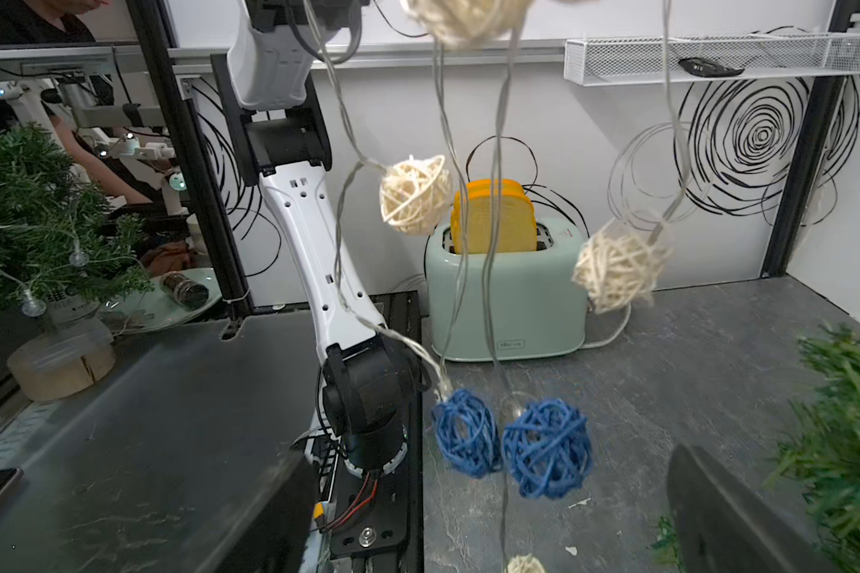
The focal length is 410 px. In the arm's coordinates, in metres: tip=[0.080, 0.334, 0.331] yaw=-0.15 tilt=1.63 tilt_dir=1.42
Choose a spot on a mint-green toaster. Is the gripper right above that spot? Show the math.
Mint-green toaster: pixel (535, 298)
Going straight down, the gripper lands: below the picture
Error right in the picture ≈ 0.053 m
Error up in the picture ≈ 0.395 m
Picture right, in the arm's axes = (cos(yaw), sin(yaw)) = (cos(-0.15), sin(-0.15)) = (0.989, -0.149)
Picture up, in the arm's axes = (-sin(yaw), cos(yaw)) = (0.149, 0.989)
Move = error right × picture right + error up × picture up = 0.053 × (0.989, -0.149) + 0.395 × (0.149, 0.989) = (0.111, 0.383) m
New position = tip + move = (0.080, 0.334) + (0.111, 0.383) = (0.191, 0.717) m
Length of the move = √(0.111² + 0.383²) = 0.399 m
Lined up (within 0.02 m)? 0.399 ≥ 0.02, so no
